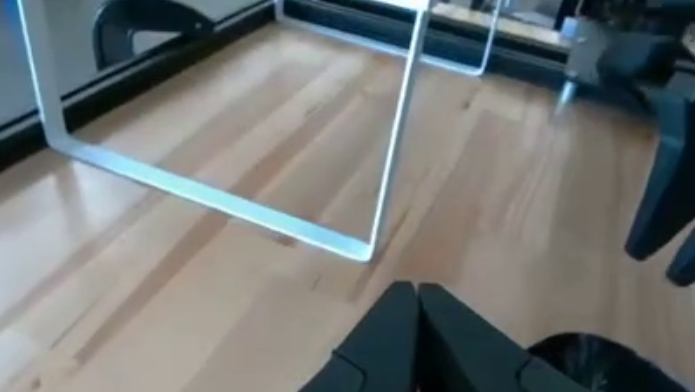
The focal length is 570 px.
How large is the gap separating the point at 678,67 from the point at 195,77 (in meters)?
0.365

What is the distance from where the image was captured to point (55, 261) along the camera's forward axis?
0.295 meters

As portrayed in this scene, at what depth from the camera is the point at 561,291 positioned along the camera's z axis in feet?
1.037

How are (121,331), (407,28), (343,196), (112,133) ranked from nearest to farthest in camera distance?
(121,331) → (343,196) → (112,133) → (407,28)

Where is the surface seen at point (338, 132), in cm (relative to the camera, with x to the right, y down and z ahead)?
(-0.6, -4.8, 43.6)

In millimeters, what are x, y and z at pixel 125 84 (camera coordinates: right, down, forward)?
(-167, -83, 436)

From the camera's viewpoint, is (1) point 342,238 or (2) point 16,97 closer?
(1) point 342,238

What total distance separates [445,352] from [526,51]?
1.815 feet

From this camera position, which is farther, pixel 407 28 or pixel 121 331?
pixel 407 28

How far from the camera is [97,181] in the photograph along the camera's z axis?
0.354m

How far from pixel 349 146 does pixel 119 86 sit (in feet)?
0.579

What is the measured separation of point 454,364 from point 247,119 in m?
0.381

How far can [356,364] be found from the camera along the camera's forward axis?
7.0cm

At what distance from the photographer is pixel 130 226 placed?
1.063 ft

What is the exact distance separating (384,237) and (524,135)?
0.624 ft

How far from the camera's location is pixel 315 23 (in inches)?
24.20

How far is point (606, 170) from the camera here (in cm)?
43.1

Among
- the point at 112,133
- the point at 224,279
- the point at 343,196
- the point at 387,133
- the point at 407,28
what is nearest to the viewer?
the point at 224,279

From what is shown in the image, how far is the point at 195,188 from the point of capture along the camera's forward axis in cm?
35.8

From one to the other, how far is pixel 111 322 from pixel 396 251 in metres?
0.155

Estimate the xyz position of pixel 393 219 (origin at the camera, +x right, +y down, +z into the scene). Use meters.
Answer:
(0.029, 0.015, 0.354)

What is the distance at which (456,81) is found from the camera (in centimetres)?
53.6

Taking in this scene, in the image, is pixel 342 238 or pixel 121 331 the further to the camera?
pixel 342 238
